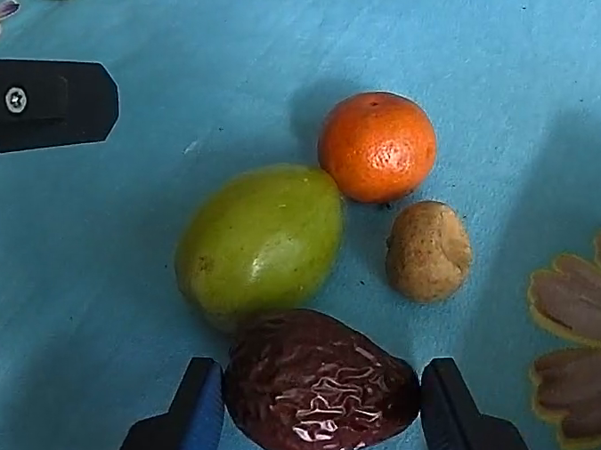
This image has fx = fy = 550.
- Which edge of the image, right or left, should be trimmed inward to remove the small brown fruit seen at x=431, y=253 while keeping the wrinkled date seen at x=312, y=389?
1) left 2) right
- 2)
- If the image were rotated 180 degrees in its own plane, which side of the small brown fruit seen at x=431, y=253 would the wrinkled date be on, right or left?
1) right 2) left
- 1)
